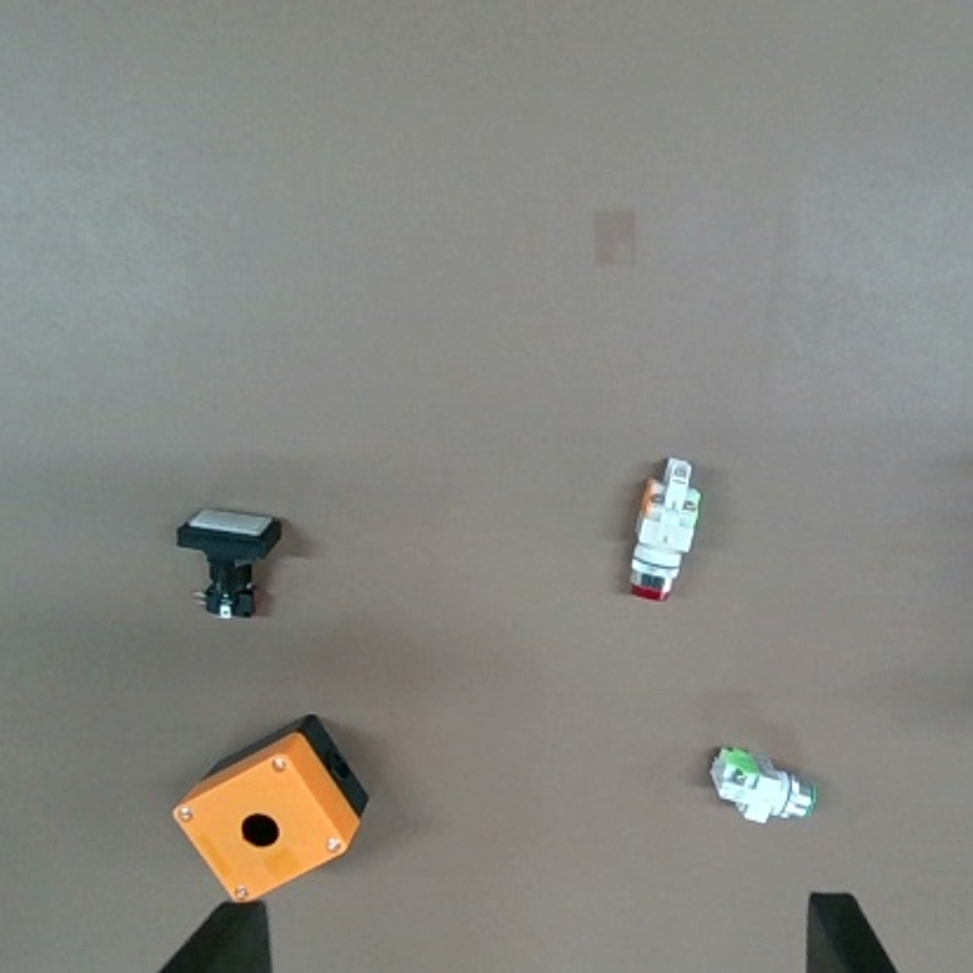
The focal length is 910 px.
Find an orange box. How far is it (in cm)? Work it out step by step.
Pixel: (278, 809)
Edge pixels: (242, 752), (304, 870)
Size in the image = sqrt((304 - 242)^2 + (870 - 752)^2) = 133 px
Physical size: about 7.8 cm
Distance = focal length * physical size / size in the image = 910 * 7.8 / 133 = 53.4 cm
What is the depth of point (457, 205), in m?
0.511
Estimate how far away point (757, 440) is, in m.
0.546
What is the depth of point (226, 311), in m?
0.520
